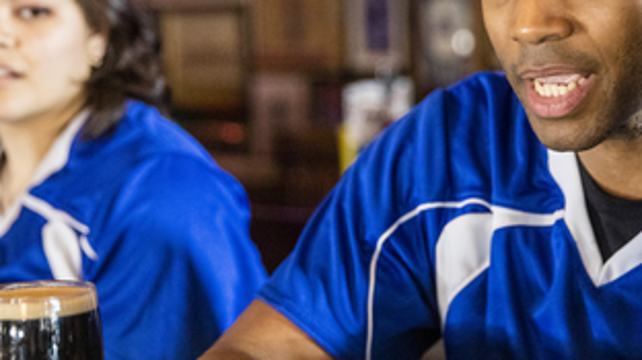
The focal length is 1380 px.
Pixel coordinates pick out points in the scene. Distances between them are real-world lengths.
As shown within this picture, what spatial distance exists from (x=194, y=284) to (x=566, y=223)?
1.89 feet

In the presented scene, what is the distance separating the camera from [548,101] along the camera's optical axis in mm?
1343

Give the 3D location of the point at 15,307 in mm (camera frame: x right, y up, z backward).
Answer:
(-226, -94, -1028)

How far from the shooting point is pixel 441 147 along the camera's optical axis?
5.18ft

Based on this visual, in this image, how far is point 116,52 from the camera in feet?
6.74

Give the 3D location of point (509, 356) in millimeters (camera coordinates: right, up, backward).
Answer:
(208, -195, -1519)

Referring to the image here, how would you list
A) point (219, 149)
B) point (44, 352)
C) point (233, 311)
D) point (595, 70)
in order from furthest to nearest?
point (219, 149), point (233, 311), point (595, 70), point (44, 352)

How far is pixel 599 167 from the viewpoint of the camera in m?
1.45

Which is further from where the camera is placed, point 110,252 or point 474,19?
point 474,19

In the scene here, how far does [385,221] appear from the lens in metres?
1.60

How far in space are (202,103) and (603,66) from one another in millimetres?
3963

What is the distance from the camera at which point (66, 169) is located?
1975 mm

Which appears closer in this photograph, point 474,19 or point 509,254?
point 509,254

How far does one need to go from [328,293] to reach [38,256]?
569mm

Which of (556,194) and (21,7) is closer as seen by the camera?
(556,194)

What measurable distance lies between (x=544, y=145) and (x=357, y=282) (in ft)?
0.95

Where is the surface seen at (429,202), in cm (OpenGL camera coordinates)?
(12, -3, -157)

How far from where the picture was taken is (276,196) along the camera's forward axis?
4757 millimetres

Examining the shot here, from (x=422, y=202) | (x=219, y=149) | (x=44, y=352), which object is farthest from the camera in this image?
(x=219, y=149)

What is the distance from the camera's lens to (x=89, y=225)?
75.7 inches

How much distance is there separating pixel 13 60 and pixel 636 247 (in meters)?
0.95

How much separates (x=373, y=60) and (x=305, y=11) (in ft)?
1.28

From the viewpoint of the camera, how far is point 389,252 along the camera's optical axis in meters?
1.59
